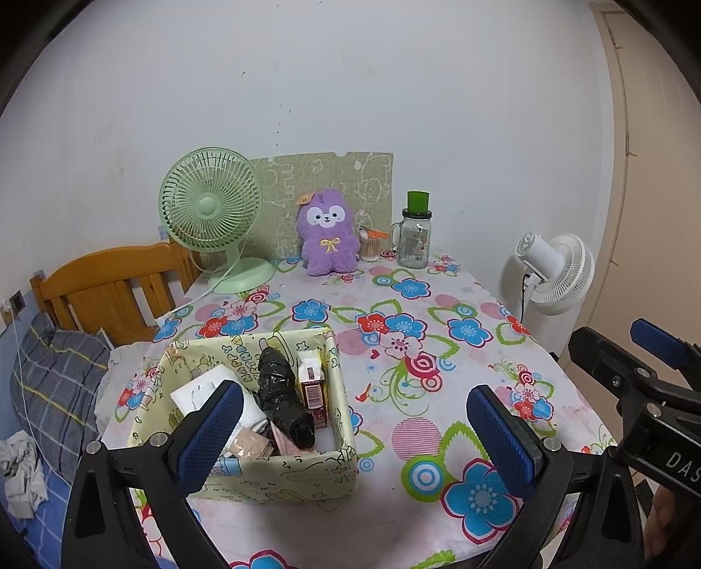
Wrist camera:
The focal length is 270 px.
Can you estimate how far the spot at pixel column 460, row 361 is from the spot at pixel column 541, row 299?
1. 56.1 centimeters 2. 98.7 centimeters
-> 1
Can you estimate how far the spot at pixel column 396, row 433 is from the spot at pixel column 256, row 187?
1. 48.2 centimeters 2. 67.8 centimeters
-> 1
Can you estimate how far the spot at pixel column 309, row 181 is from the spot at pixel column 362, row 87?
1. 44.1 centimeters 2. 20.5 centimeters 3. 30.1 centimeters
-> 3
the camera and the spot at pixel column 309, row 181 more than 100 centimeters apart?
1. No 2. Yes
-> 1
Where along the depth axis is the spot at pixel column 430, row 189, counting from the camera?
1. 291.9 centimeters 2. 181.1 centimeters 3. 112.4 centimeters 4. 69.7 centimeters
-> 4
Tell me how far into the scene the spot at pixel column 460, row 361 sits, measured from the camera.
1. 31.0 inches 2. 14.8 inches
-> 2
